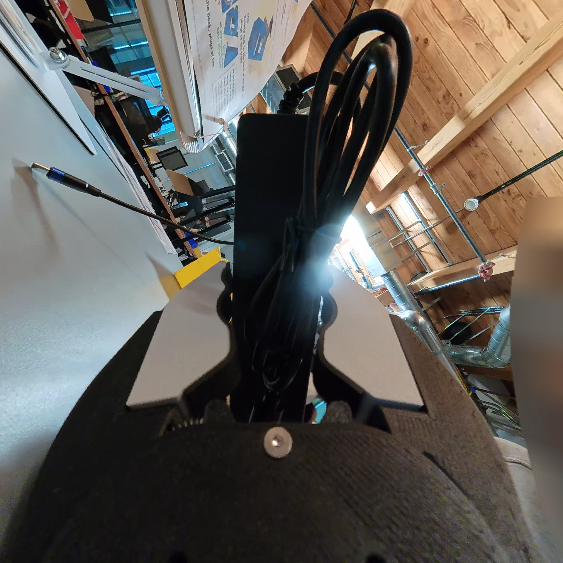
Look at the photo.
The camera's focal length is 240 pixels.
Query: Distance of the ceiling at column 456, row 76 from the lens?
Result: 209.4 cm
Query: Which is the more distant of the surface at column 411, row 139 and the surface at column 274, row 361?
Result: The surface at column 411, row 139
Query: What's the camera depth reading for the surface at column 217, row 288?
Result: 10.4 cm
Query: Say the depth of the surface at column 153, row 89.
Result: 31.8 cm
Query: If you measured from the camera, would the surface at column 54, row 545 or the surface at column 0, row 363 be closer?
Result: The surface at column 54, row 545
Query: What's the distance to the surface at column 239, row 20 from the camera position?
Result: 29.4 cm
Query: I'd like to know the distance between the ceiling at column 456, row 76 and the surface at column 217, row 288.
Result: 312.8 cm
